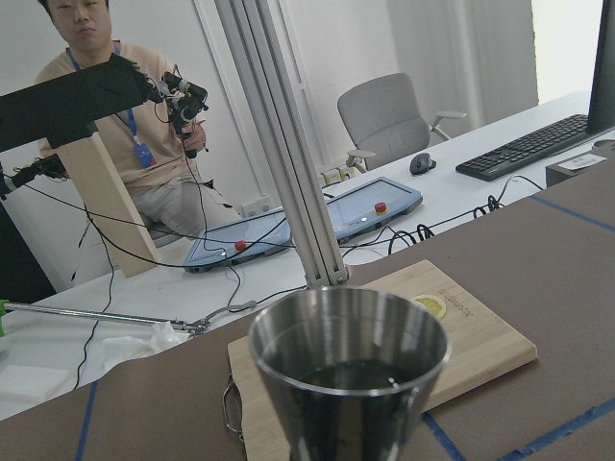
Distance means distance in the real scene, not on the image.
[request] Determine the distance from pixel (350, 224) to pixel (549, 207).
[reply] 0.459 m
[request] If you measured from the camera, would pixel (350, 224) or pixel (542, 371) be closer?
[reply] pixel (542, 371)
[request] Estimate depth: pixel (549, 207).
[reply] 0.752 m
